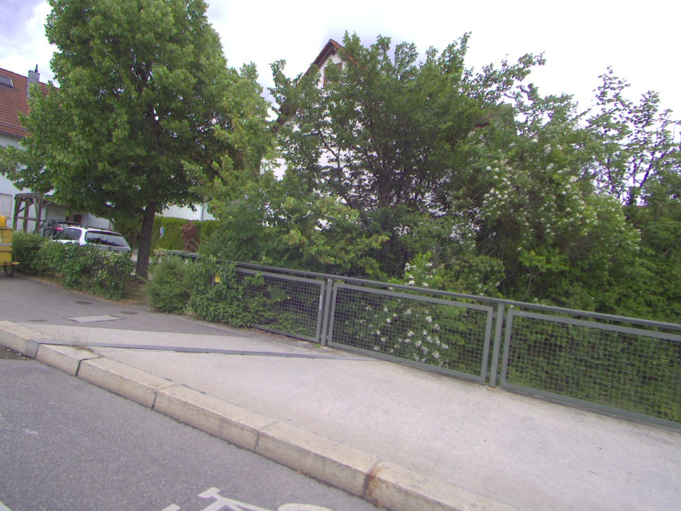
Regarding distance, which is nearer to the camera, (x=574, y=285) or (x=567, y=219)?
(x=567, y=219)

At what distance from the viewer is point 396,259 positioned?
9.74m

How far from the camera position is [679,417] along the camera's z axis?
29.6 feet

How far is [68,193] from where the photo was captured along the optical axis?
8.69m

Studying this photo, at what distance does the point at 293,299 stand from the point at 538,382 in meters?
5.18

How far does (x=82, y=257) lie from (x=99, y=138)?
2.78 meters

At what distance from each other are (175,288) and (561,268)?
288 inches

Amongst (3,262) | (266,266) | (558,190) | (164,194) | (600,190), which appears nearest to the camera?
(266,266)

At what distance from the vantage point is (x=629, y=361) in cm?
917

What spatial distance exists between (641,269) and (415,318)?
209 inches

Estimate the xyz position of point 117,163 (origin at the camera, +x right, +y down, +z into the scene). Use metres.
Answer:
(-5.18, -2.04, 9.55)

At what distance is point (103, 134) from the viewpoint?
848 cm

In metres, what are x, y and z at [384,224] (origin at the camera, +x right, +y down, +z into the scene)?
(0.81, -0.57, 7.99)

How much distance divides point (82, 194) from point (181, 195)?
6.91 feet

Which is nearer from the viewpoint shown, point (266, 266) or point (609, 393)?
point (266, 266)

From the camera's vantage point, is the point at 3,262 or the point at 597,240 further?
the point at 3,262

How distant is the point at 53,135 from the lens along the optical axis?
29.0 feet

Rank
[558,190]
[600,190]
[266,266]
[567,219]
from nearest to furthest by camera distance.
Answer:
[266,266] < [567,219] < [558,190] < [600,190]

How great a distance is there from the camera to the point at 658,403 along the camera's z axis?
30.7 ft

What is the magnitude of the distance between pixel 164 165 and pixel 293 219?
340cm

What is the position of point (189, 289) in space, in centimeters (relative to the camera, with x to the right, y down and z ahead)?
(-288, 63, 786)

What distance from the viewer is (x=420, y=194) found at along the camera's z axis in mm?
9222

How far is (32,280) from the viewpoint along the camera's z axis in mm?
10187
